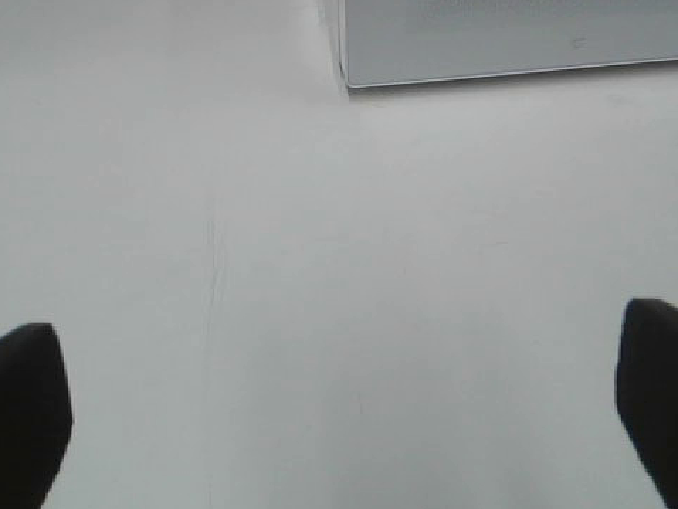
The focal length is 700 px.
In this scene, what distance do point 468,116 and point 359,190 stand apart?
0.356 ft

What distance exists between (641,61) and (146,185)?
0.383m

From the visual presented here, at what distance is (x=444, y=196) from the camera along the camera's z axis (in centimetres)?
47.1

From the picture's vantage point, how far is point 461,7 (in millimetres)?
468

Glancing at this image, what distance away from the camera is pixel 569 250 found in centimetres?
44.0

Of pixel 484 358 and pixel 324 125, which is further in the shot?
pixel 324 125

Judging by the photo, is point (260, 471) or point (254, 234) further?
point (254, 234)

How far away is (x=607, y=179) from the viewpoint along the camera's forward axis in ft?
1.552

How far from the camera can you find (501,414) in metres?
0.381

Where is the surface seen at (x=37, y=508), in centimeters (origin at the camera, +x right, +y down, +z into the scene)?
(-4.7, 4.0, 11.6)

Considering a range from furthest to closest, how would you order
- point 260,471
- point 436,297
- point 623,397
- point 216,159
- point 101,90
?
point 101,90 → point 216,159 → point 436,297 → point 260,471 → point 623,397

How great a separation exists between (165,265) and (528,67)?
303mm

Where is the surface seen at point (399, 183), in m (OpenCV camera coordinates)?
(0.042, -0.049, 0.480)

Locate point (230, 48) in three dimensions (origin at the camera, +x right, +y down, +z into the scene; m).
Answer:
(-0.091, -0.172, 0.576)

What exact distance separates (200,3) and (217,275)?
301 millimetres

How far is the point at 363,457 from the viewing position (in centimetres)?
37.1

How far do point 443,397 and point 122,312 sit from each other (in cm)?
19.5

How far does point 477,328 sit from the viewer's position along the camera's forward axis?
0.411 m

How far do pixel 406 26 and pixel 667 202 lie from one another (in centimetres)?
21.0

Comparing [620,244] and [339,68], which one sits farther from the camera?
[339,68]

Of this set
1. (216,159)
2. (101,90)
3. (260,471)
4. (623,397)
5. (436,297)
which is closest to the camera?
(623,397)

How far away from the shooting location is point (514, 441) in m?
0.372

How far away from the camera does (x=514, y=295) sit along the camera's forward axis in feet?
1.388
